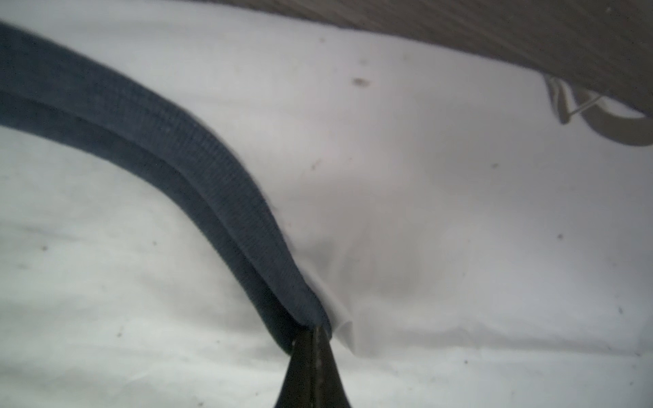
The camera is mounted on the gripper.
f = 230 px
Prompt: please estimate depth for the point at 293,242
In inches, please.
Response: It's 4.1 inches away.

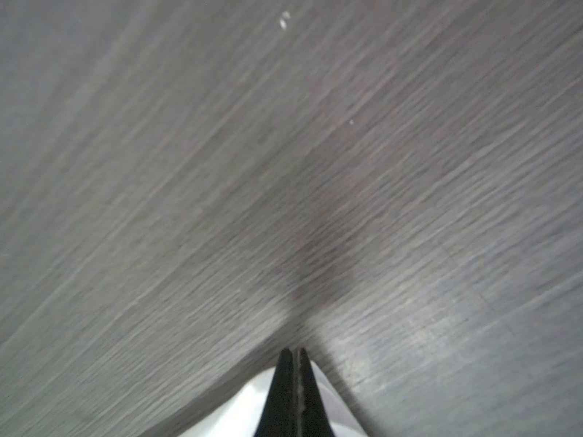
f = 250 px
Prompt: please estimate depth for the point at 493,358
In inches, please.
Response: It's 3.9 inches away.

